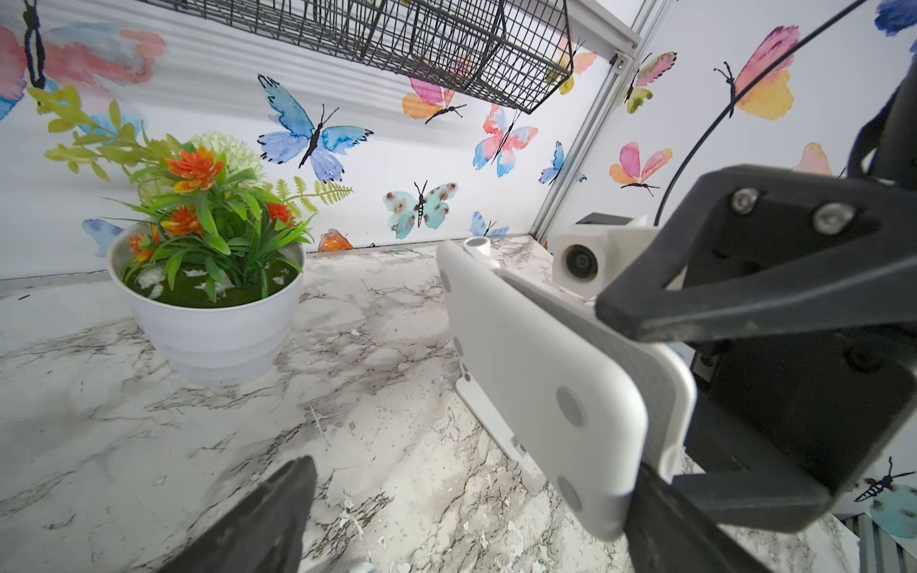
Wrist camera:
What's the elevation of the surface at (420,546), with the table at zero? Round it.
0 in

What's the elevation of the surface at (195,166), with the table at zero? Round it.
8 in

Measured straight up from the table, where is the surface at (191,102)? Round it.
7 in

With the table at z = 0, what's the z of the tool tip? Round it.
9 in

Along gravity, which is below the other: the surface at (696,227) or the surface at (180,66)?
The surface at (180,66)

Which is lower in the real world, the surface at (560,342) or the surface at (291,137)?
The surface at (291,137)

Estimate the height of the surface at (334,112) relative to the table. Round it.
7 in

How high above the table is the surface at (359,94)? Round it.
8 in

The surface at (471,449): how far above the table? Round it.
0 in

